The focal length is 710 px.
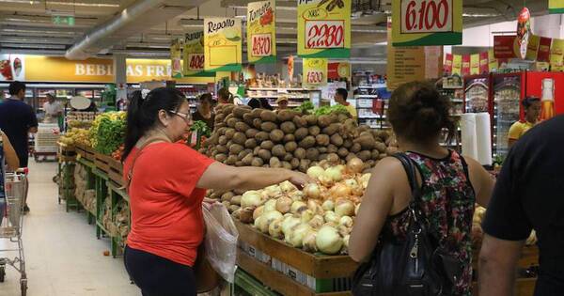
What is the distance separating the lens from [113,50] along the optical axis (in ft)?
87.7

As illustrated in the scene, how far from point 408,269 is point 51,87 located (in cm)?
2470

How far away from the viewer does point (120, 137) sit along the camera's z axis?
26.0 ft

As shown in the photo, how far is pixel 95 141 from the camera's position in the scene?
8977 millimetres

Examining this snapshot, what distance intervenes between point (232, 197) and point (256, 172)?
1.44 metres

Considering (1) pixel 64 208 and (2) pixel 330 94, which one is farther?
(2) pixel 330 94

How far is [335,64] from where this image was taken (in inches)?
847

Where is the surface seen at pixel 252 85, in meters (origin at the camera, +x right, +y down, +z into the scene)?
(-0.81, -1.70, 19.36)

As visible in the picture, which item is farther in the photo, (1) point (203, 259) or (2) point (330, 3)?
(2) point (330, 3)

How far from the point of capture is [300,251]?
10.3 feet

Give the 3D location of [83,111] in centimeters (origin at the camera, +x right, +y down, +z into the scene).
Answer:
(-441, -81, 1570)

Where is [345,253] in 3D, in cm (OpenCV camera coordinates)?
(28, 46, 307)

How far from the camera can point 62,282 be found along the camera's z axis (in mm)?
6535

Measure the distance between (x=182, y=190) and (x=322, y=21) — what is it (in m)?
6.47

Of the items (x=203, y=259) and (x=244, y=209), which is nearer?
(x=203, y=259)

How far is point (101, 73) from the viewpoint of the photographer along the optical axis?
28.0 meters

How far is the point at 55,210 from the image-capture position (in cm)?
1089

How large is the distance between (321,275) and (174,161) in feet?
2.58

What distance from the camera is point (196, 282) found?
3.40 metres

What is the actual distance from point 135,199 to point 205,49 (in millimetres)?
9294

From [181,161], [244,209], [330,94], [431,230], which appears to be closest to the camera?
[431,230]

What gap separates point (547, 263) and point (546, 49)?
1433 cm

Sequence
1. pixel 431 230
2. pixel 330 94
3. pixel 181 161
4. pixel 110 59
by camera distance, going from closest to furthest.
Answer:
pixel 431 230 → pixel 181 161 → pixel 330 94 → pixel 110 59
